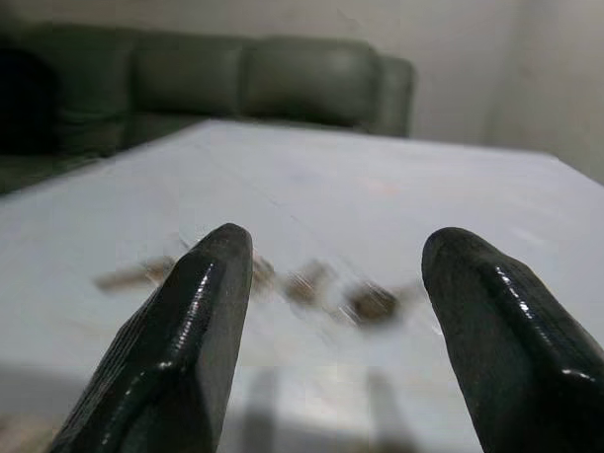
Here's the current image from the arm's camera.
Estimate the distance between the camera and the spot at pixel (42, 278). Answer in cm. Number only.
28.6
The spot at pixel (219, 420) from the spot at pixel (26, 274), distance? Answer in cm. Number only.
28.4
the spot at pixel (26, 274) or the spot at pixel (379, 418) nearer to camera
spot at pixel (379, 418)
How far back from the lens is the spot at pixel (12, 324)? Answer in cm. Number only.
24.2
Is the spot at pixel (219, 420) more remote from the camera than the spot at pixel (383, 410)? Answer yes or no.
no
